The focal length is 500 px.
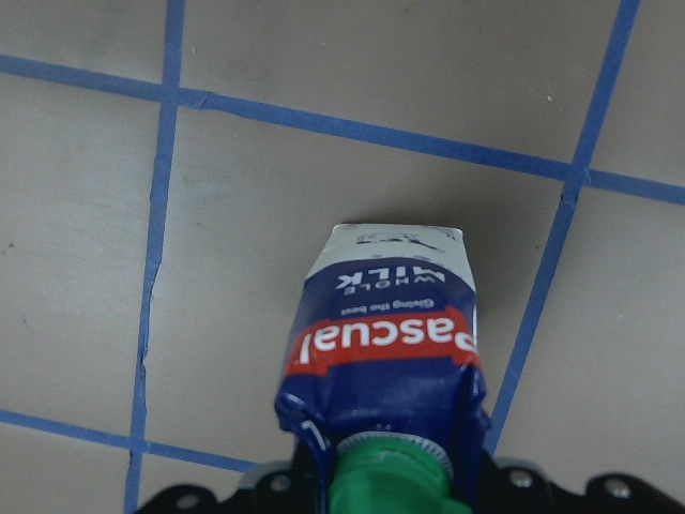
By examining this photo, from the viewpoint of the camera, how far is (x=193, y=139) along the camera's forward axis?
0.954 ft

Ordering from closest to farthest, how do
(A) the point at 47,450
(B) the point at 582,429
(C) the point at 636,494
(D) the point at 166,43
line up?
1. (C) the point at 636,494
2. (D) the point at 166,43
3. (B) the point at 582,429
4. (A) the point at 47,450

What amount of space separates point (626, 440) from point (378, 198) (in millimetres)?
230

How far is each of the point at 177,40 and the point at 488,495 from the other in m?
0.270

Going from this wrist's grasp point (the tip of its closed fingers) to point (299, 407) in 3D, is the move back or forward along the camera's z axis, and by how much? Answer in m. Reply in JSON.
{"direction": "back", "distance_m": 0.035}

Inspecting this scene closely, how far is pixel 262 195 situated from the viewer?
0.975 feet

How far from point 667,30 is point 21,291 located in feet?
1.349

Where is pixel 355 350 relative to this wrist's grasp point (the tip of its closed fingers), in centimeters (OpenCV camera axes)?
(-0.9, -3.3, -2.8)

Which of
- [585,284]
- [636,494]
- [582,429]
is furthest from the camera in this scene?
[582,429]

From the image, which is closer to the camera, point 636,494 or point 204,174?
point 636,494

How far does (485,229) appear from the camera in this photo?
29.5 centimetres

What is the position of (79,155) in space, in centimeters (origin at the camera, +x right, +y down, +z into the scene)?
(-15.8, -6.1, 29.7)

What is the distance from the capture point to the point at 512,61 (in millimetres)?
270

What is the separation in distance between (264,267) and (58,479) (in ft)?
0.752

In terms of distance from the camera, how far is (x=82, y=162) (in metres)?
0.298

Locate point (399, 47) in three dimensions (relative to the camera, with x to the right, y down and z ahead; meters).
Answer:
(0.030, -0.114, 0.271)

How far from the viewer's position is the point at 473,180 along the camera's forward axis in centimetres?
28.8

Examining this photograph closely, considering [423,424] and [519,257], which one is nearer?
[423,424]

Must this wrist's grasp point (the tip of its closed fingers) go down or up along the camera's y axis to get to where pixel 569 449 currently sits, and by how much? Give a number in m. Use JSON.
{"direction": "down", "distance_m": 0.070}

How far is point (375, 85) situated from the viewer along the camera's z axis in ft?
0.909

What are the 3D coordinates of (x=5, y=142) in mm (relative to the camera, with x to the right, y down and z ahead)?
(-204, -69, 298)

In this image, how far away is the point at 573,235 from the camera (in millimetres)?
293

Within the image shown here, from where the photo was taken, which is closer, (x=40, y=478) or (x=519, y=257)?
(x=519, y=257)

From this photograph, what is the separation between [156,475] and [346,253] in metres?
0.258

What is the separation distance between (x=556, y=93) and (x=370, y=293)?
0.617 ft

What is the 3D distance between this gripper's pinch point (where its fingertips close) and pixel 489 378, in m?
0.181

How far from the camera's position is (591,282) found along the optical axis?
0.984 ft
